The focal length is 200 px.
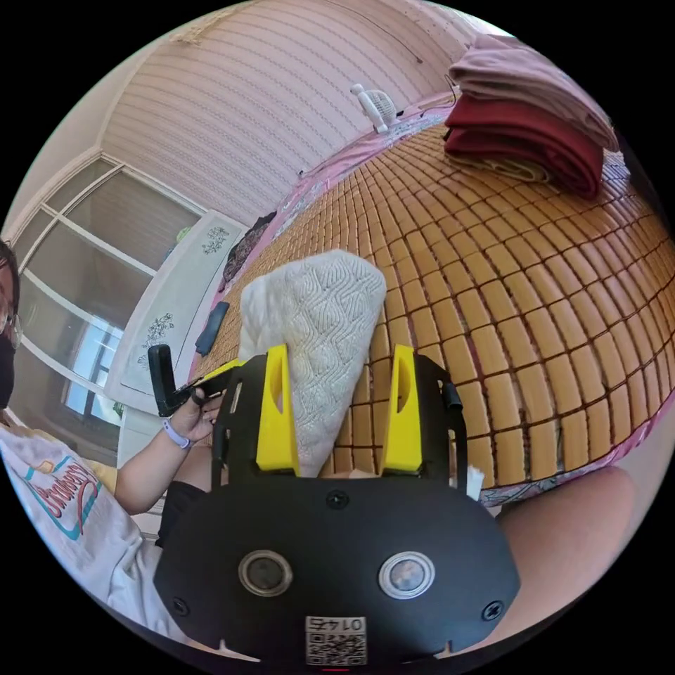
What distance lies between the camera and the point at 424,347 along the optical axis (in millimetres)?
160

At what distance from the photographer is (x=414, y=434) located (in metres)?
0.067

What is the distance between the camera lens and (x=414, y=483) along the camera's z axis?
0.046 metres

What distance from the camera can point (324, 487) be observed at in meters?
0.046

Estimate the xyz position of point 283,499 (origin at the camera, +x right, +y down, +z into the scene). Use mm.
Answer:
(-16, 42, 43)

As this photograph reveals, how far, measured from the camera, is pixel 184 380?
106.5 cm

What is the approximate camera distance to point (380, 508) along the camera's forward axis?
0.135ft

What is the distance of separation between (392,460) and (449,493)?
2.2 centimetres

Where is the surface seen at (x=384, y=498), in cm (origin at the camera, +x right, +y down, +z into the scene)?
(1.2, 4.2, 4.3)

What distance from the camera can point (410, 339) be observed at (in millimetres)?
172

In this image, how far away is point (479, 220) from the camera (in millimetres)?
161

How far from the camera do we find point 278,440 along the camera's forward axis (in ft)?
0.213

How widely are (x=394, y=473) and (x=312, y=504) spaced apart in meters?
0.030

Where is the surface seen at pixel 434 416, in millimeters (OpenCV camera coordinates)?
(39, 30, 72)
